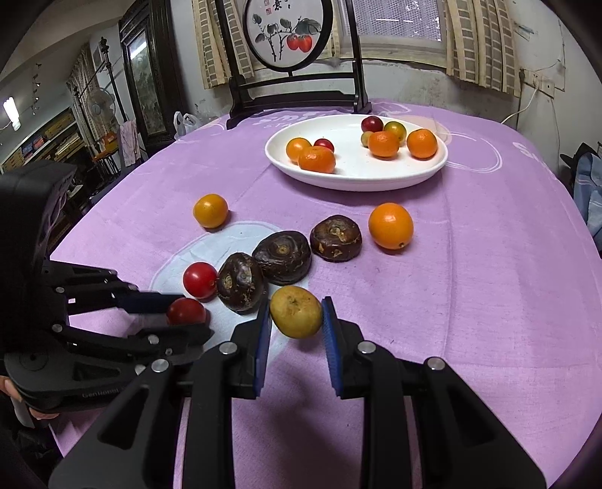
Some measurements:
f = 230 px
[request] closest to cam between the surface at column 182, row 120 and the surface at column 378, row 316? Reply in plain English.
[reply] the surface at column 378, row 316
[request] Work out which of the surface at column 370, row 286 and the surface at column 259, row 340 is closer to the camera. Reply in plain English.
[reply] I'd say the surface at column 259, row 340.
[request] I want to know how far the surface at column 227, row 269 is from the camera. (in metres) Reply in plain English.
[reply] That's 0.166 metres.
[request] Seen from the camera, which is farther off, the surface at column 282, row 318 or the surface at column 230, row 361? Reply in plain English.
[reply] The surface at column 282, row 318 is farther.
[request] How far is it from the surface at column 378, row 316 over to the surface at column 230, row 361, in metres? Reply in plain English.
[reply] They're about 0.109 metres apart.
